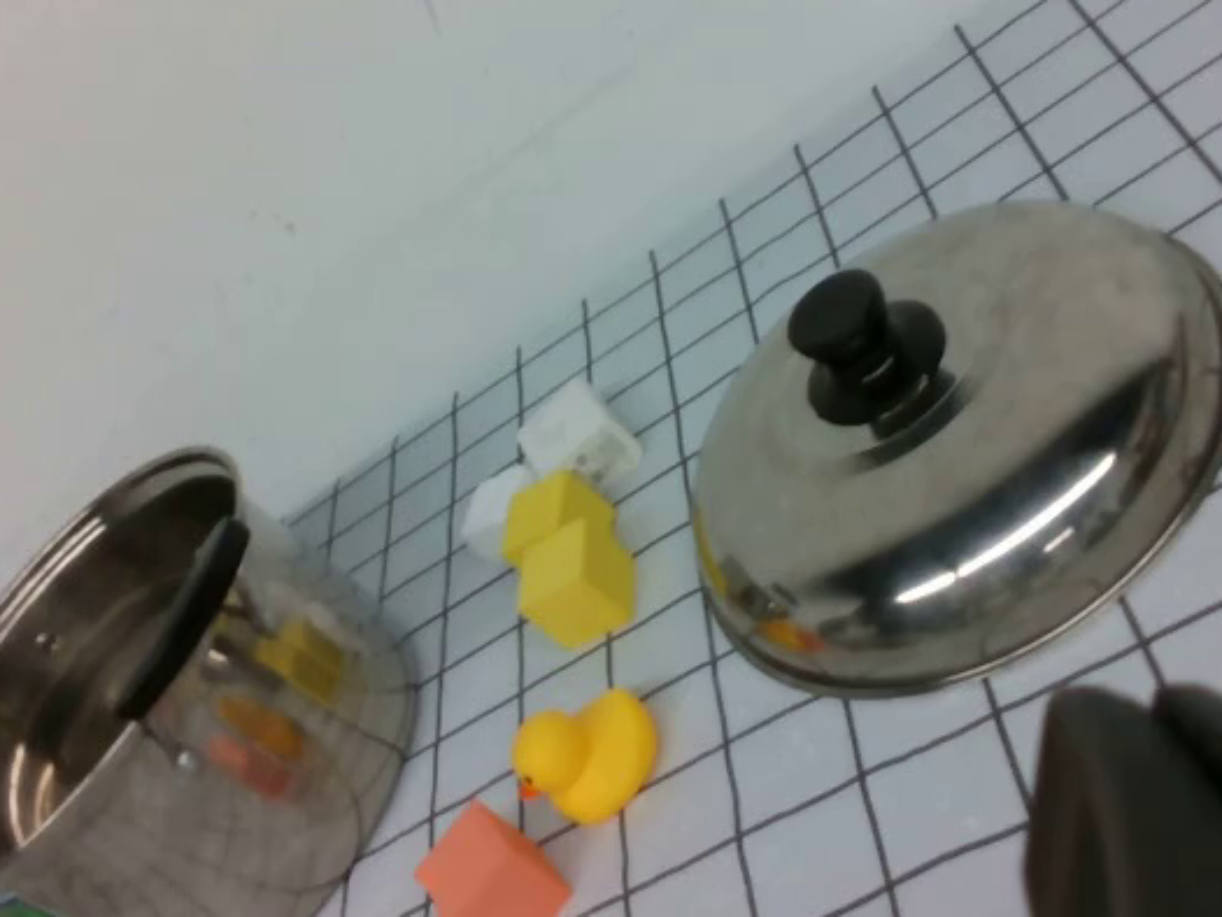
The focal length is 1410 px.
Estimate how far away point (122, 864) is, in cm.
56.6
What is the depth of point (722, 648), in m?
0.54
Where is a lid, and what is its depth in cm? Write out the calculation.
Pixel: (978, 455)
Opposite edges: (857, 266), (1075, 623)
Size in pixels = √((1075 - 857)² + (623 - 266)²) = 418 px
Physical size ≈ 14.0 cm
Depth = focal length · physical size / size in pixels = 1410 · 14.0 / 418 = 47.2 cm
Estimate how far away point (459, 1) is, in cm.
70.6
